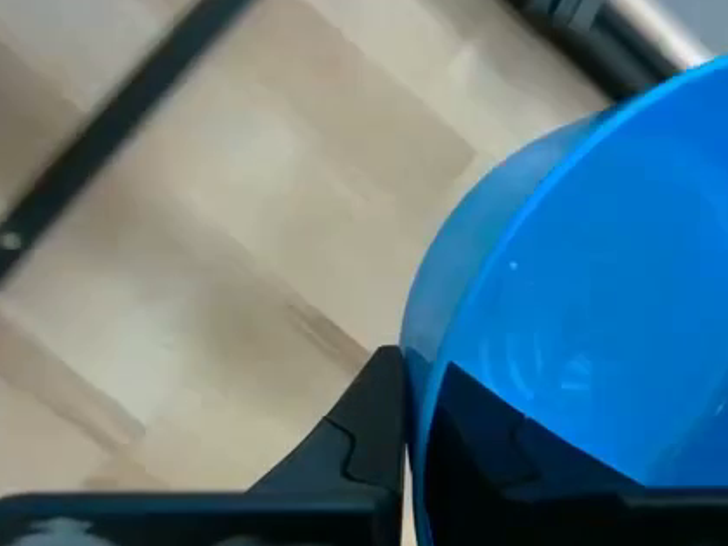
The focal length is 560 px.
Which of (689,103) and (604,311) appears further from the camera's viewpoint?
(604,311)

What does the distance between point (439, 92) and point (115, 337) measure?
156 millimetres

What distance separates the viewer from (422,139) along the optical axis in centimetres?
22.3

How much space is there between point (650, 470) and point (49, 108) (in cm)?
22.9

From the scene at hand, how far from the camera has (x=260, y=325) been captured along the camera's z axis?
0.216 meters

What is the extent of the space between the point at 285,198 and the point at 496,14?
0.112m

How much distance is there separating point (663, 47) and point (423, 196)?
108mm

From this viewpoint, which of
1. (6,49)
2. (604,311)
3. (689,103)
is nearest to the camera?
(689,103)

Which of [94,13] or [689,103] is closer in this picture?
[689,103]

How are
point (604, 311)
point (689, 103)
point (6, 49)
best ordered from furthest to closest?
point (6, 49)
point (604, 311)
point (689, 103)

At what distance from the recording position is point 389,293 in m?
0.222

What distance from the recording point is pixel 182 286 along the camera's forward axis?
0.213 metres

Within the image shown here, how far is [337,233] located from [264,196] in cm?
3.1

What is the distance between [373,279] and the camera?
22.1 centimetres

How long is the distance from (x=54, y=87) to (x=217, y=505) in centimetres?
21.9

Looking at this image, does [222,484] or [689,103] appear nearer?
[689,103]

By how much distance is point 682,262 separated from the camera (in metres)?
0.132

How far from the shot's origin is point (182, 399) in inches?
8.39

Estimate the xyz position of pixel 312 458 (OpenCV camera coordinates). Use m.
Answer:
(-0.006, 0.021, 0.064)

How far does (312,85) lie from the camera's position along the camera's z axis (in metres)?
0.218

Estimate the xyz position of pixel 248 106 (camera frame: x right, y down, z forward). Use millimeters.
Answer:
(-44, -63, 216)

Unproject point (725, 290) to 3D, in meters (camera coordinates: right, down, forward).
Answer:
(0.089, 0.004, 0.137)

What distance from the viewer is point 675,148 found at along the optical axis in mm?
117
